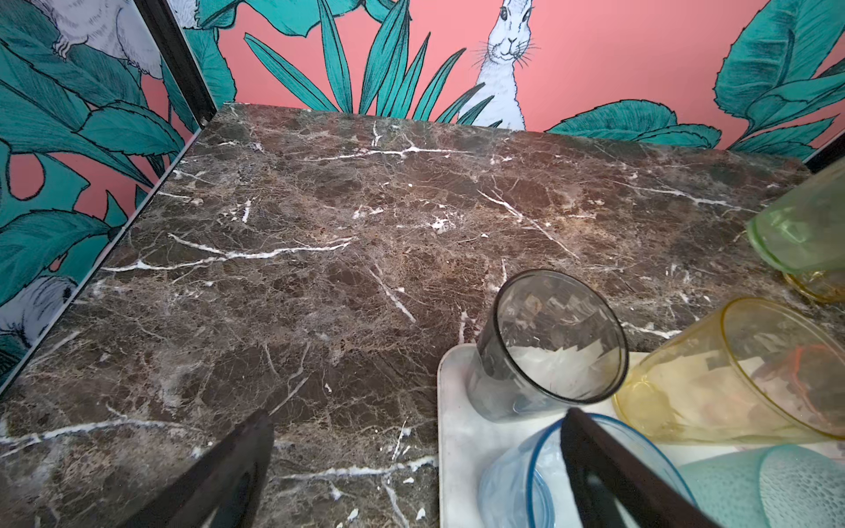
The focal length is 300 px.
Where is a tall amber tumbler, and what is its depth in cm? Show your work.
Location: (743, 380)
Edge pixels: (729, 302), (729, 443)
Span in pixels = 443 − 302 = 141 px
True span ≈ 9.1 cm
Distance from the camera = focal length × true span / span in pixels = 300 × 9.1 / 141 = 19.4 cm
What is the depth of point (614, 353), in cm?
18.4
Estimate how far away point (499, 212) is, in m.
0.440
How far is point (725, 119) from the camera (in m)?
0.550
